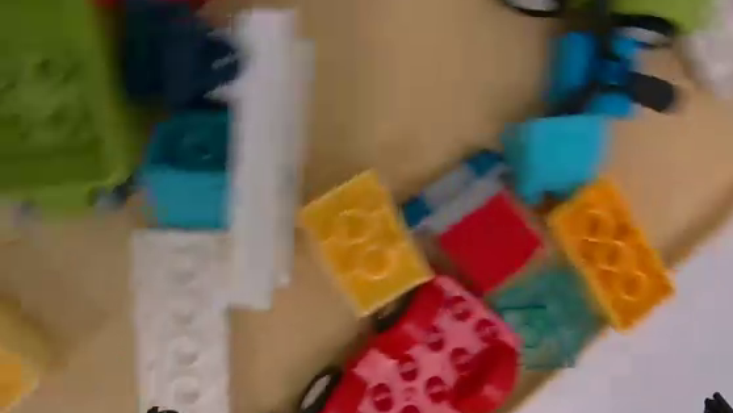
To pass between the yellow block at x=365, y=241 and the orange-yellow block at x=612, y=253 without going around either, which side of the orange-yellow block at x=612, y=253 should the fingers skim past, right or left?
left
To approach the yellow block at x=365, y=241 from the side facing the orange-yellow block at x=612, y=253, do I come in from the left or right, in the camera view?
right
